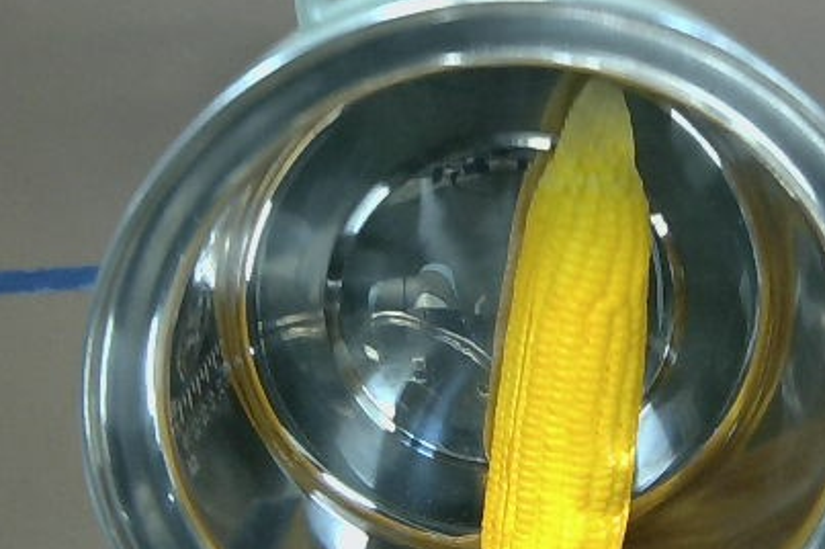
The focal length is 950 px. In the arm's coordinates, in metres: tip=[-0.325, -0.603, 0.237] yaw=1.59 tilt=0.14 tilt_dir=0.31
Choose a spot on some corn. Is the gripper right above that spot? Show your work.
Corn: pixel (570, 361)
Where the gripper would land: (532, 244)
Offset right in the image ~ 0.011 m
Offset up in the image ~ -0.035 m
Image right, in the arm's axes = (cos(yaw), sin(yaw)) = (cos(1.59), sin(1.59)) = (-0.019, 1.000)
Image up, in the arm's axes = (-sin(yaw), cos(yaw)) = (-1.000, -0.019)
Move = offset right * image right + offset up * image up = 0.011 * (-0.019, 1.000) + (-0.035) * (-1.000, -0.019) = (0.035, 0.012) m
Goal = tip + move = (-0.325, -0.603) + (0.035, 0.012) = (-0.290, -0.591) m
Distance to move = sqrt(0.035**2 + 0.012**2) = 0.037 m
Lined up (within 0.02 m)? 0.037 >= 0.02, so no
